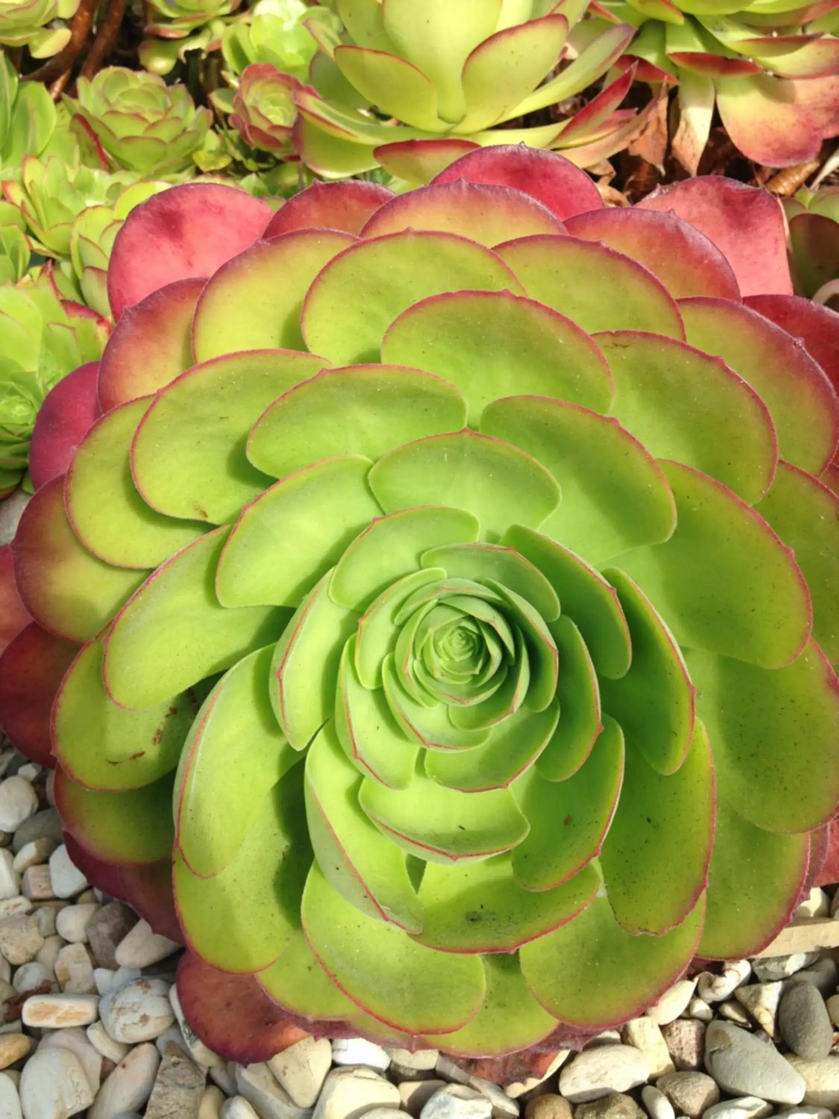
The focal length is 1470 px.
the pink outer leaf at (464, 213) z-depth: 0.488 metres.
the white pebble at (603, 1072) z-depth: 0.559 metres.
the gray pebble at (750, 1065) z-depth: 0.553 metres.
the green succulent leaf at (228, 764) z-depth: 0.484 metres.
